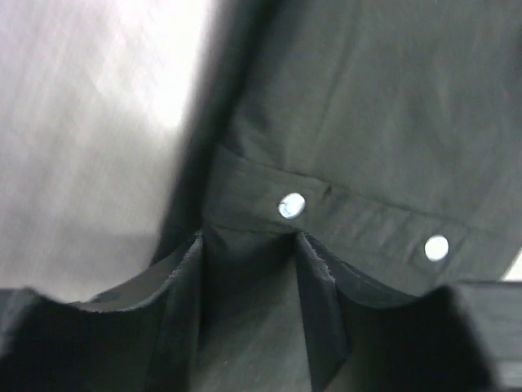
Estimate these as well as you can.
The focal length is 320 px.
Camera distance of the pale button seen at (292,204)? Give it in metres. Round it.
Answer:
0.14
